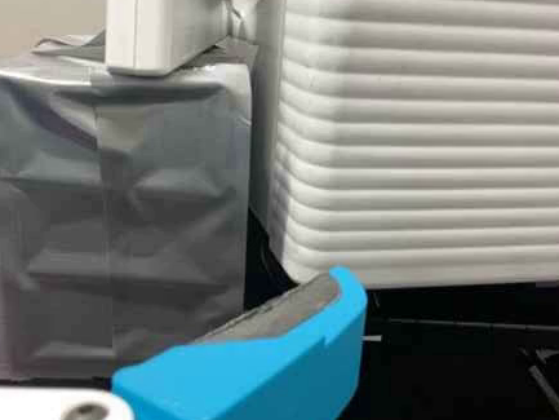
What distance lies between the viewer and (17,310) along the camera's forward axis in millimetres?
208

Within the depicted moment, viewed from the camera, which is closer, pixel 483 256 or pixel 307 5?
pixel 307 5

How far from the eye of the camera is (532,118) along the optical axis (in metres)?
0.191

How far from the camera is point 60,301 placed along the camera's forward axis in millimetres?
208

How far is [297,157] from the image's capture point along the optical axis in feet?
0.626

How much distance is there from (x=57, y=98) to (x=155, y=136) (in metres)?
0.032

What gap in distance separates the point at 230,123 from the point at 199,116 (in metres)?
0.010

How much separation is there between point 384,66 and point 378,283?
3.03 inches

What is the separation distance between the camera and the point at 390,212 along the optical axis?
19.5cm

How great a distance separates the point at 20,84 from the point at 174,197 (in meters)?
0.060

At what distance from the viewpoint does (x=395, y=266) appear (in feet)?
0.665

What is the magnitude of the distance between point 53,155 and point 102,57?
1.68 inches

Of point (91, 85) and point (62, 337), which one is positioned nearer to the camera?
point (91, 85)

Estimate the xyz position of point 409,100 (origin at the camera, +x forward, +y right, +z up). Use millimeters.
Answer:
(181, 41, 35)

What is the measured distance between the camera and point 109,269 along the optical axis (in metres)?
0.204

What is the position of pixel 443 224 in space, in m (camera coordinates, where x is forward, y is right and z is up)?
(0.200, 0.058, -0.005)

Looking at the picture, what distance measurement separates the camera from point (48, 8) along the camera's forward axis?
820 millimetres

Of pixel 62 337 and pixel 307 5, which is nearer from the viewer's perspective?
pixel 307 5

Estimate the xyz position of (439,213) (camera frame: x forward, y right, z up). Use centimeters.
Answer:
(19.8, 5.6, -0.1)

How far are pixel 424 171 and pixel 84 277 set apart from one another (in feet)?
0.415

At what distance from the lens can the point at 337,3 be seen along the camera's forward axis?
16.7cm
